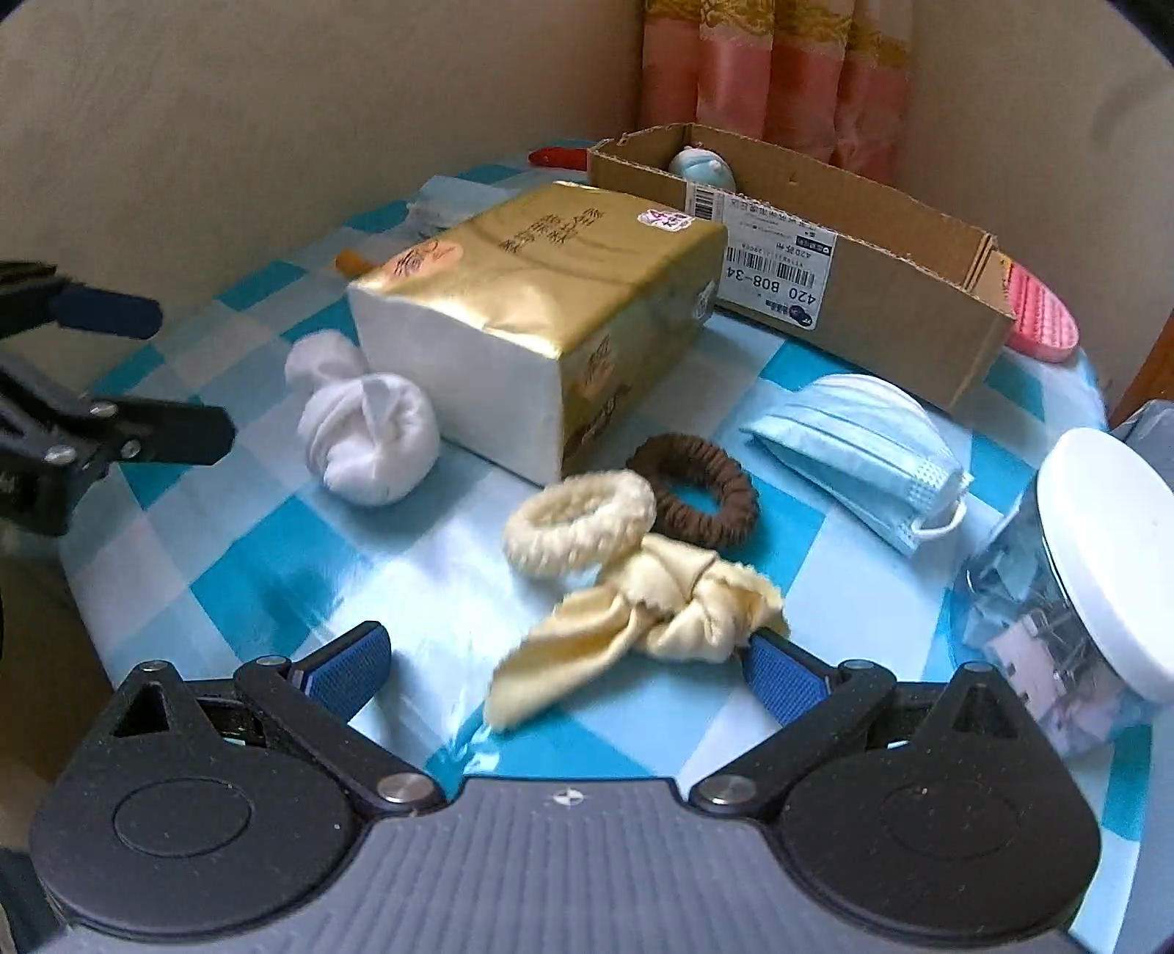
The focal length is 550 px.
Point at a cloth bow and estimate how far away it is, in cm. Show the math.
Location: (691, 599)
Opposite edges: (512, 651), (760, 574)
Size in pixels = √((760 − 512)² + (651 − 574)²) = 260 px
Actual size ≈ 7.0 cm
Depth = focal length × actual size ÷ size in pixels = 550 × 7.0 ÷ 260 = 14.8 cm
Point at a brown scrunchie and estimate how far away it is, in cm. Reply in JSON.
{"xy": [698, 490], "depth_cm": 19.4}
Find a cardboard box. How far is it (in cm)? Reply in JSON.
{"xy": [844, 287], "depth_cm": 21.7}
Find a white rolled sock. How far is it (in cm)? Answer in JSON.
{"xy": [367, 434], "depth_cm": 17.3}
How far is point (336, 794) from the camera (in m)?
0.05
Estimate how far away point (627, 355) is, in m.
0.19
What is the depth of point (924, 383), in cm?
22.3
